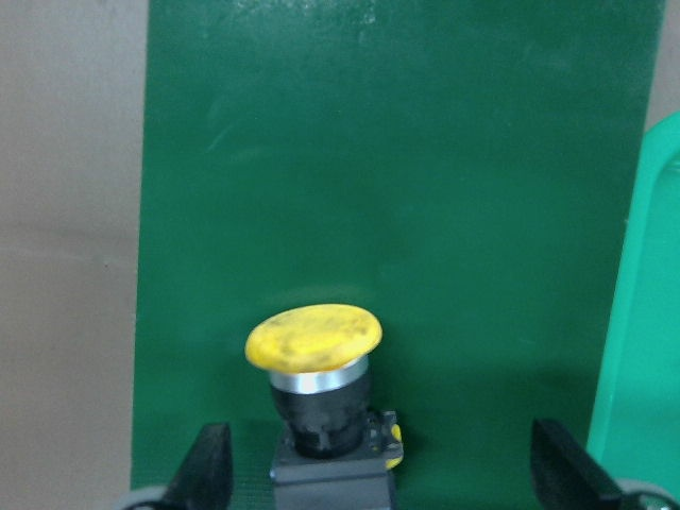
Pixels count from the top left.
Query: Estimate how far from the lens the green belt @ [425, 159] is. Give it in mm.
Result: Roughly 145 millimetres.
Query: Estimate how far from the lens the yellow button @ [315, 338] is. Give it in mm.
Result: Roughly 144 millimetres.
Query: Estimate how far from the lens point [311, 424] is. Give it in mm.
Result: Roughly 143 millimetres.
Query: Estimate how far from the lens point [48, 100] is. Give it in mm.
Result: Roughly 214 millimetres.
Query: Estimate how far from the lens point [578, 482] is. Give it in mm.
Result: Roughly 116 millimetres.
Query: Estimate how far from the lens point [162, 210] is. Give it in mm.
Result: Roughly 147 millimetres.
